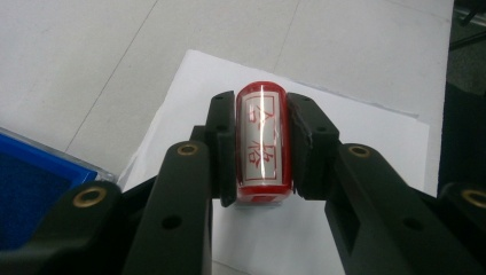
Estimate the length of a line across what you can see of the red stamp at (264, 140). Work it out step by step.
Real size ≈ 5.1 cm
Endpoints: (264, 81), (264, 203)
Size in pixels = 203 − 81 = 122 px
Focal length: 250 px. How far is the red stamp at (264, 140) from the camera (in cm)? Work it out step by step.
Depth = focal length × real size / size in pixels = 250 × 5.1 / 122 = 10.5 cm
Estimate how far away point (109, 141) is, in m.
0.137
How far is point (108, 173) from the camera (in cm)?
12.5
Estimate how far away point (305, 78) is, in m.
0.157
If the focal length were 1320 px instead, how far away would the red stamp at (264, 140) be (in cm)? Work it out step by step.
Depth = focal length × real size / size in pixels = 1320 × 5.1 / 122 = 55.2 cm
